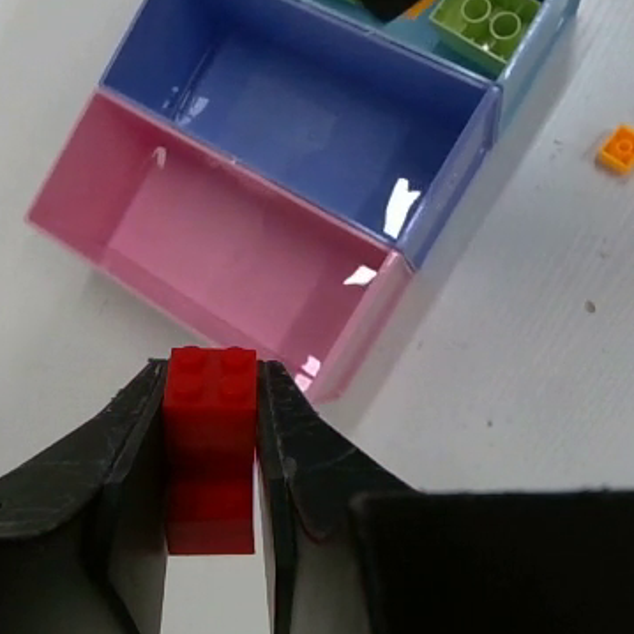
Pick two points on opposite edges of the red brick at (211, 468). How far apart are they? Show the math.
Actual span ≈ 3.8 cm
Opposite edges: (211, 348), (211, 553)
Span in the image = 553 − 348 = 205 px
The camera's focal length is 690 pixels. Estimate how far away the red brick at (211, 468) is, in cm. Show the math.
Depth = focal length × actual span / span in the image = 690 × 3.8 / 205 = 12.8 cm
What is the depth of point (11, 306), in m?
0.418
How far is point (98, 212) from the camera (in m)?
0.376
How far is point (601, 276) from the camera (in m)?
0.315
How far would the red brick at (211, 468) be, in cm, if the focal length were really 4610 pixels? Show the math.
Depth = focal length × actual span / span in the image = 4610 × 3.8 / 205 = 85.5 cm
